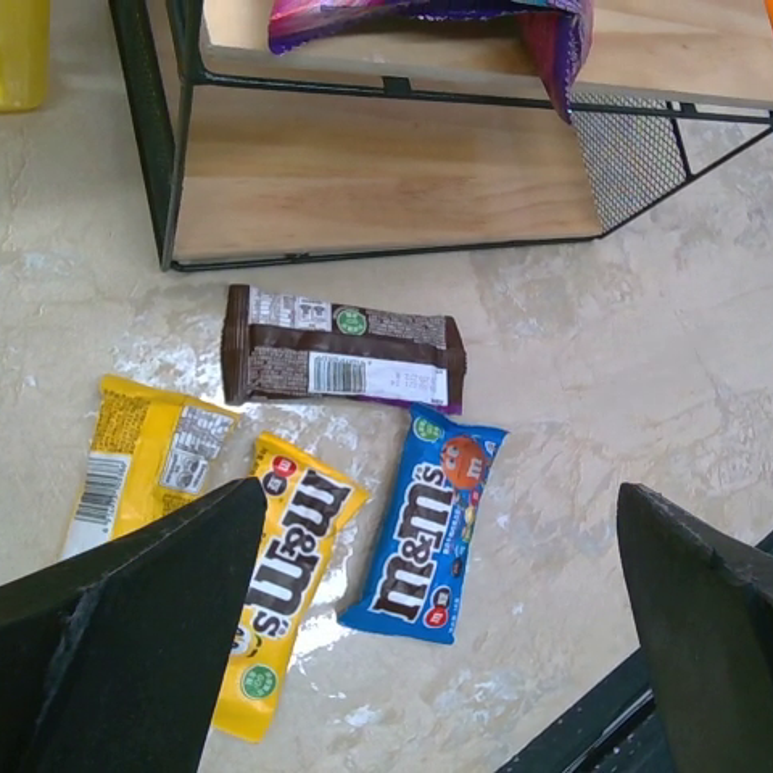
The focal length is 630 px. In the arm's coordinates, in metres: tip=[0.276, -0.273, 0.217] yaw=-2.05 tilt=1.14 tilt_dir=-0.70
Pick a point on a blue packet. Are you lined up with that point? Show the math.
Blue packet: pixel (417, 570)
Going straight down, the gripper lands at: (285, 524)
Gap right in the image ≈ 0.069 m
Gap up in the image ≈ -0.023 m
Image right, in the arm's axes = (cos(yaw), sin(yaw)) = (cos(-2.05), sin(-2.05)) = (-0.461, -0.887)
Image up, in the arm's axes = (-sin(yaw), cos(yaw)) = (0.887, -0.461)
Move = gap right × image right + gap up × image up = 0.069 × (-0.461, -0.887) + (-0.023) × (0.887, -0.461) = (-0.052, -0.051) m
Target = tip + move = (0.276, -0.273) + (-0.052, -0.051) = (0.224, -0.324) m
Length of the move = √((-0.052)² + (-0.051)²) = 0.073 m
Lined up (within 0.02 m)? 0.073 ≥ 0.02, so no
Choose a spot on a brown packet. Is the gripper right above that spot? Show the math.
Brown packet: pixel (292, 347)
Going straight down, the gripper lands at: (285, 524)
Gap right in the image ≈ -0.003 m
Gap up in the image ≈ 0.091 m
Image right, in the arm's axes = (cos(yaw), sin(yaw)) = (cos(-2.05), sin(-2.05)) = (-0.461, -0.887)
Image up, in the arm's axes = (-sin(yaw), cos(yaw)) = (0.887, -0.461)
Move = gap right × image right + gap up × image up = -0.003 × (-0.461, -0.887) + 0.091 × (0.887, -0.461) = (0.082, -0.039) m
Target = tip + move = (0.276, -0.273) + (0.082, -0.039) = (0.358, -0.312) m
Length of the move = √(0.082² + (-0.039)²) = 0.091 m
Lined up (within 0.02 m)? 0.091 ≥ 0.02, so no
